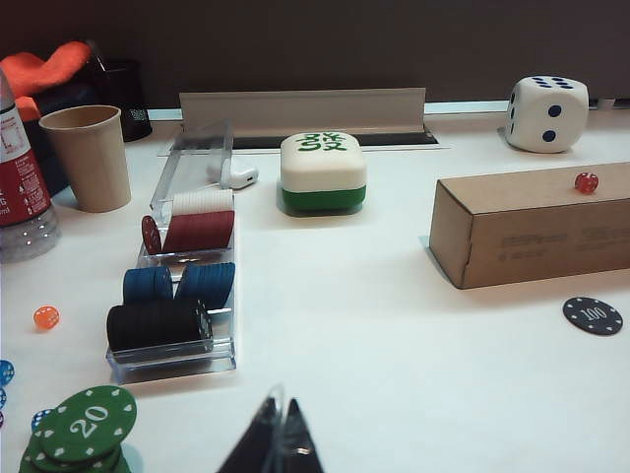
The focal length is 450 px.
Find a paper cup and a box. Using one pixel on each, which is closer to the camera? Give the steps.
Paper cup: at (90, 159), depth ~ 43.5 cm
Box: at (536, 227), depth ~ 33.6 cm
Depths: 33.6 < 43.5
Closer: box
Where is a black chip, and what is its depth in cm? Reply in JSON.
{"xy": [593, 315], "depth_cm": 32.4}
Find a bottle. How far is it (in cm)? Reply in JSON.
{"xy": [22, 181], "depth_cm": 36.8}
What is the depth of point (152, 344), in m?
0.272
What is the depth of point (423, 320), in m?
0.324
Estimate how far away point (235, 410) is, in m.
0.263
